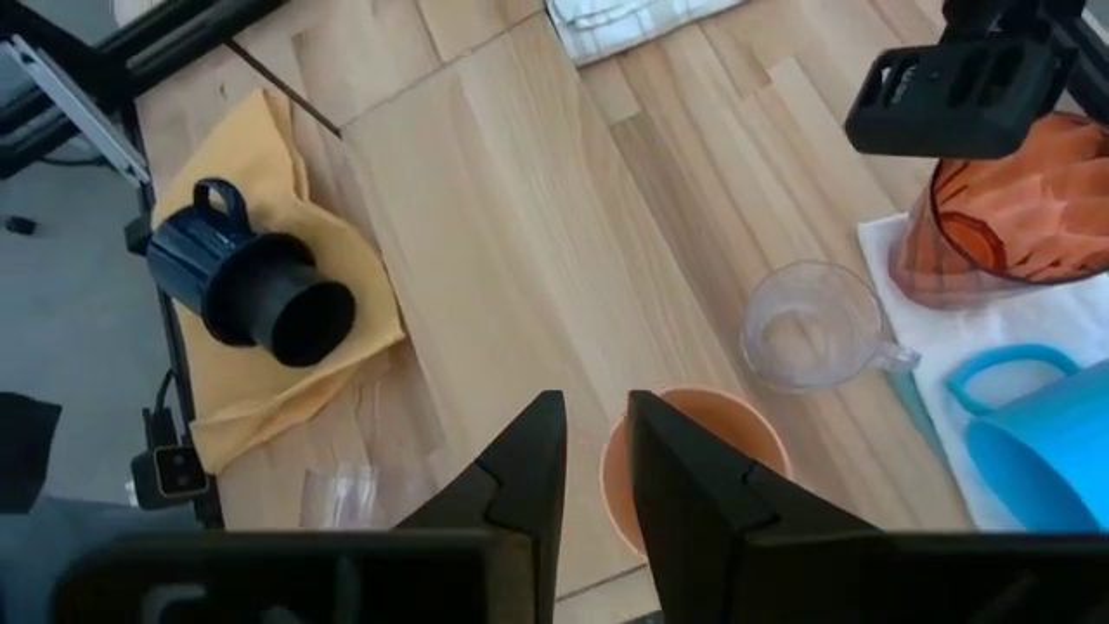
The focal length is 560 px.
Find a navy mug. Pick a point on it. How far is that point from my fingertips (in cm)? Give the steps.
Where the fingertips would meet: pixel (605, 411), depth: about 10.9 cm
Navy mug: pixel (252, 286), depth: about 42.3 cm
Forward = object depth - fingertip depth = 42.3 - 10.9 = 31.4 cm
Right of the fingertips: about -23.8 cm
Down from the fingertips: about -4.1 cm
Total distance = sqrt(forward^2 + right^2 + down^2) = sqrt(31.4^2 + (-23.8)^2 + (-4.1)^2) = 39.6 cm
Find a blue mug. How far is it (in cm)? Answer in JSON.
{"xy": [1040, 441], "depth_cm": 26.9}
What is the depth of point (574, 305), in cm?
39.0
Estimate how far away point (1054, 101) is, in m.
0.183
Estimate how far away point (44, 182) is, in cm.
196.4
